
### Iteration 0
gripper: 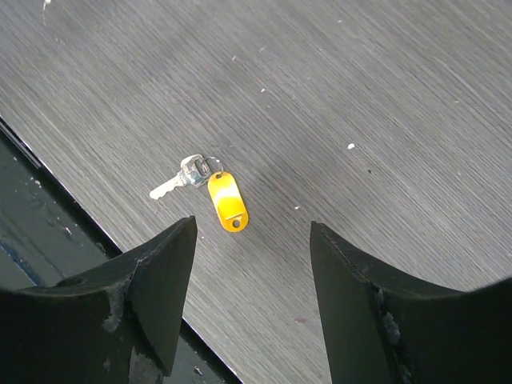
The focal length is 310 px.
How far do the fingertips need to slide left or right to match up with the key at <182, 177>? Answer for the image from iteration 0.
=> 5.6 cm to the left

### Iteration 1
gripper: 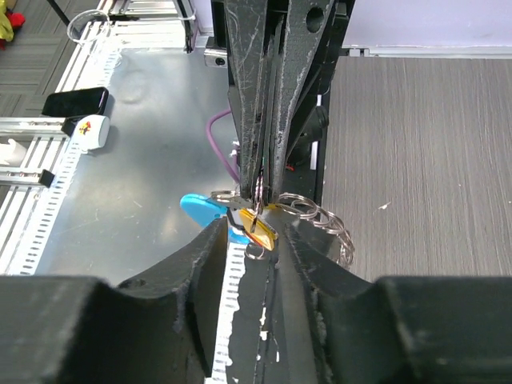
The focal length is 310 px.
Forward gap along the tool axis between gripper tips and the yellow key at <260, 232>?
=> 0.8 cm
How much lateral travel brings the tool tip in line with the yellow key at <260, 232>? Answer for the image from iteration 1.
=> 0.4 cm to the right
